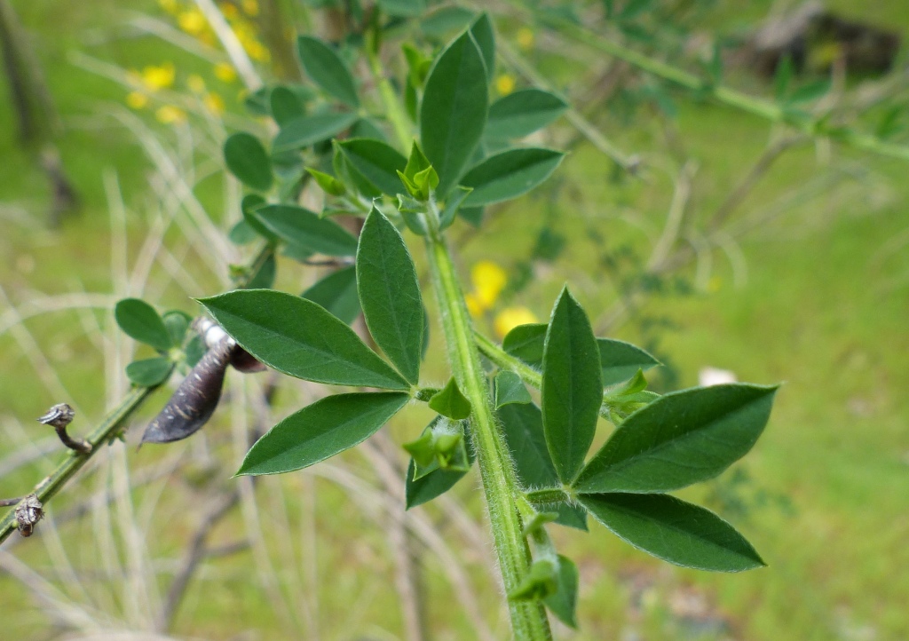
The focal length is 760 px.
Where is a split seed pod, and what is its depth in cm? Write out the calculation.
Pixel: (200, 386)
Endpoints: (162, 442), (232, 338)
Size in the image = sqrt((232 - 162)^2 + (442 - 338)^2) = 125 px
Actual size ≈ 1.4 cm
Depth = focal length * actual size / size in the image = 760 * 1.4 / 125 = 8.5 cm
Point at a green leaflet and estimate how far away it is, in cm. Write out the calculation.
Pixel: (301, 338)
Endpoints: (202, 298), (408, 387)
Size in the image = sqrt((408 - 202)^2 + (387 - 298)^2) = 224 px
Actual size ≈ 2.1 cm
Depth = focal length * actual size / size in the image = 760 * 2.1 / 224 = 7.1 cm
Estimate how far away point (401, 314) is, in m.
0.076
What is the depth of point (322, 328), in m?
0.073
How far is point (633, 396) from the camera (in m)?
0.072
